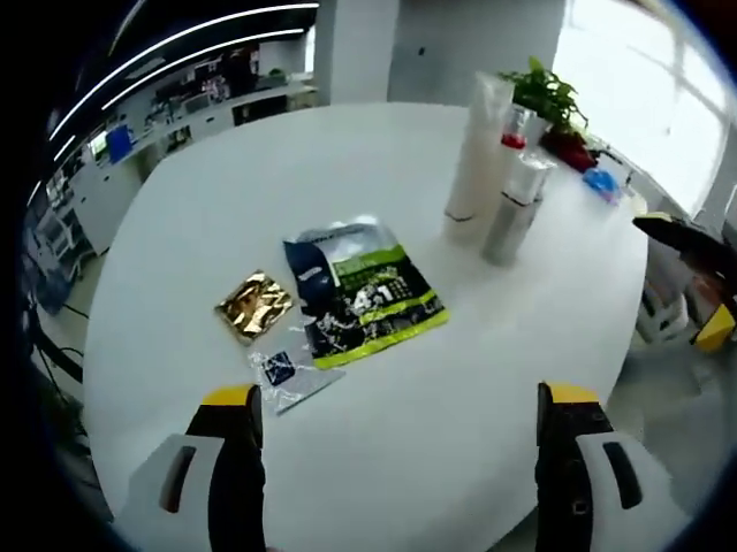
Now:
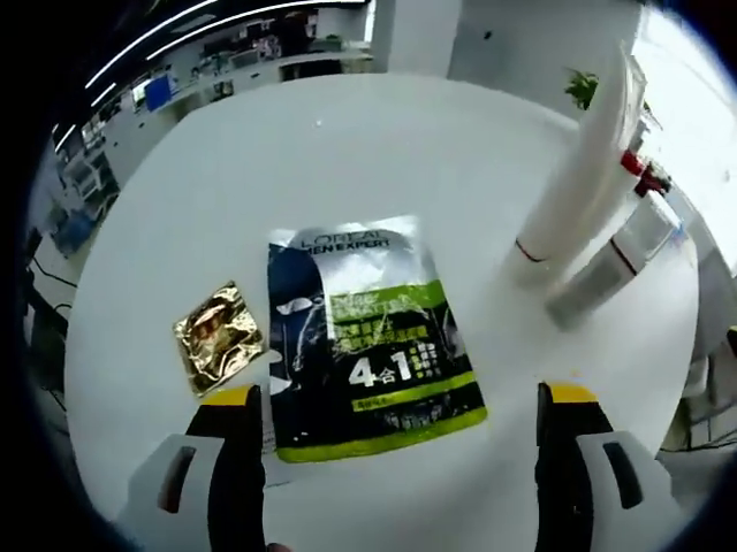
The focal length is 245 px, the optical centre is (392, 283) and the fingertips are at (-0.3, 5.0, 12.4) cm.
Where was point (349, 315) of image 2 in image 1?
[347, 271]
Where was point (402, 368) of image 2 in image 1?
[386, 295]
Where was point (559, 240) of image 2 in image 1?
[473, 202]
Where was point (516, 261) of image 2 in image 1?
[450, 225]
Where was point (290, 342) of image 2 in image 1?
[312, 293]
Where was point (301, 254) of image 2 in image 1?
[307, 244]
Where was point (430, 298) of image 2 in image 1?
[396, 255]
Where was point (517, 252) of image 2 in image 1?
[448, 219]
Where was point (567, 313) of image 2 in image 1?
[495, 252]
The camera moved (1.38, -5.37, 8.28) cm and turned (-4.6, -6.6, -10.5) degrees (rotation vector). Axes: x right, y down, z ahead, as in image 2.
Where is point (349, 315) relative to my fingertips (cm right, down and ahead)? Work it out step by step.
Same point in image 1: (347, 271)
Lens distortion: small
With the camera's turn undone = (347, 271) rotated by (4.6, 6.6, 10.5) degrees = (380, 246)
Disparity in y = 246 - 315 = -69 px
Pixels from centre = 246 - 283 = -37 px
Depth = (focal length * move down - pixels from centre * move ahead) / disparity = (245 * (-5.37) - (-37) * 8.28) / (-69) = (-1315.65 - (-306.36)) / (-69) = -1009.29 / (-69) = 14.6 cm
Right of the camera = (x - centre x) * depth / focal length = (349 - 392) * 14.6 / 245 = -2.6 cm
Down from the camera = (y - centre y) * depth / focal length = (315 - 283) * 14.6 / 245 = 1.9 cm
Offset = (right, down, depth) - fingertips = (-2.6, 1.9, 14.6) - (-0.3, 5.0, 12.4) = (-2.3, -3.1, 2.2) cm
Between the fingers? no
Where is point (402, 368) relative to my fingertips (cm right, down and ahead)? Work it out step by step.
Same point in image 1: (386, 295)
Lens distortion: small
With the camera's turn undone = (386, 295) rotated by (4.6, 6.6, 10.5) degrees = (414, 277)
Disparity in y = 277 - 368 = -91 px
Pixels from centre = 277 - 283 = -6 px
Depth = (focal length * move down - pixels from centre * move ahead) / disparity = (245 * (-5.37) - (-6) * 8.28) / (-91) = (-1315.65 - (-49.68)) / (-91) = -1265.97 / (-91) = 13.9 cm
Right of the camera ~ 0.6 cm
Down from the camera ~ 5.1 cm
Offset = (right, down, depth) - fingertips = (0.6, 5.1, 13.9) - (-0.3, 5.0, 12.4) = (0.9, 0.1, 1.5) cm
Between the fingers? no
